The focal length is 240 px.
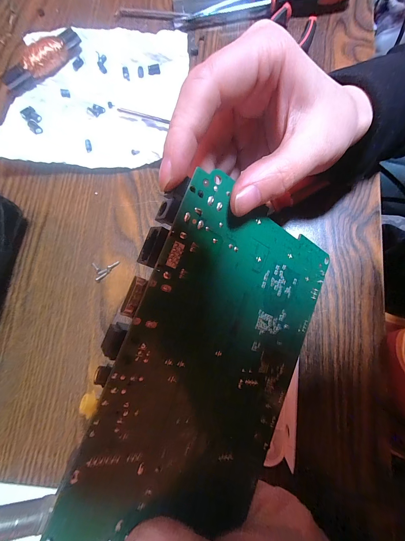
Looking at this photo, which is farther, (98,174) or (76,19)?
(76,19)

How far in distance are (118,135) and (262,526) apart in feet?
1.03

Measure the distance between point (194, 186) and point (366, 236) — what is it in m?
0.20

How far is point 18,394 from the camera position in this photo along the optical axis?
0.21 m

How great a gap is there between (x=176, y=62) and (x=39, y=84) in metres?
0.15

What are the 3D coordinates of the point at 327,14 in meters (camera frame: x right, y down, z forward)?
(0.144, -0.294, 0.251)

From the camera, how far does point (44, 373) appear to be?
0.21m

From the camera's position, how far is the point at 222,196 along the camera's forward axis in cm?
9.9

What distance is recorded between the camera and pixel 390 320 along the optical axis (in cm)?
28.1

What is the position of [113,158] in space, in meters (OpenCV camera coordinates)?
(-0.088, -0.114, 0.239)

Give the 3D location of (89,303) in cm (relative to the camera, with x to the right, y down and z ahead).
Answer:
(-10.1, 2.9, 22.2)

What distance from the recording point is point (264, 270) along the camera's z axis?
118 millimetres

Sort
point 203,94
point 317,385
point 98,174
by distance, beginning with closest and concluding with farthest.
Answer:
point 203,94 < point 317,385 < point 98,174

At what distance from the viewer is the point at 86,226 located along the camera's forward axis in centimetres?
23.4

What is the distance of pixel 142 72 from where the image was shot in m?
0.25

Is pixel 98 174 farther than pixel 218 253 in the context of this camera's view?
Yes

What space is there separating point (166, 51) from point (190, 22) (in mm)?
50

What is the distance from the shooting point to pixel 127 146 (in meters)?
0.24

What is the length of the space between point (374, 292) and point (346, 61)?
0.26 m

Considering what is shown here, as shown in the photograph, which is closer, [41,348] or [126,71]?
[41,348]

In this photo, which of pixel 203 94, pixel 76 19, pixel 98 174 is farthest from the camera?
pixel 76 19

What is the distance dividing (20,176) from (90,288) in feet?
0.45

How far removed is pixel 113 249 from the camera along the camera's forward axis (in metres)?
0.23
